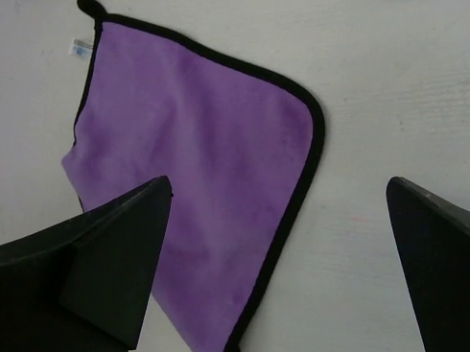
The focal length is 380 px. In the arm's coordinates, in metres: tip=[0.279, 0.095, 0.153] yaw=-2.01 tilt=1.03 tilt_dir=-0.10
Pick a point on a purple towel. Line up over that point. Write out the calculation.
Purple towel: pixel (175, 108)
Going straight down, the gripper lands at: (375, 177)
Gap right in the image ≈ -0.190 m
Gap up in the image ≈ 0.064 m
Image right, in the arm's axes = (cos(yaw), sin(yaw)) = (cos(-2.01), sin(-2.01)) = (-0.425, -0.905)
Image up, in the arm's axes = (-sin(yaw), cos(yaw)) = (0.905, -0.425)
Move = gap right × image right + gap up × image up = -0.190 × (-0.425, -0.905) + 0.064 × (0.905, -0.425) = (0.139, 0.145) m
Goal = tip + move = (0.279, 0.095) + (0.139, 0.145) = (0.418, 0.240) m
Length of the move = √(0.139² + 0.145²) = 0.201 m
Lined up already (within 0.02 m)? 0.201 ≥ 0.02, so no
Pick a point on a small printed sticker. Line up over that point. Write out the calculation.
Small printed sticker: pixel (81, 49)
Going straight down, the gripper lands at: (375, 177)
Gap right in the image ≈ -0.334 m
Gap up in the image ≈ 0.144 m
Image right, in the arm's axes = (cos(yaw), sin(yaw)) = (cos(-2.01), sin(-2.01)) = (-0.425, -0.905)
Image up, in the arm's axes = (-sin(yaw), cos(yaw)) = (0.905, -0.425)
Move = gap right × image right + gap up × image up = -0.334 × (-0.425, -0.905) + 0.144 × (0.905, -0.425) = (0.272, 0.241) m
Goal = tip + move = (0.279, 0.095) + (0.272, 0.241) = (0.551, 0.336) m
Length of the move = √(0.272² + 0.241²) = 0.363 m
Lined up already (within 0.02 m)? 0.363 ≥ 0.02, so no
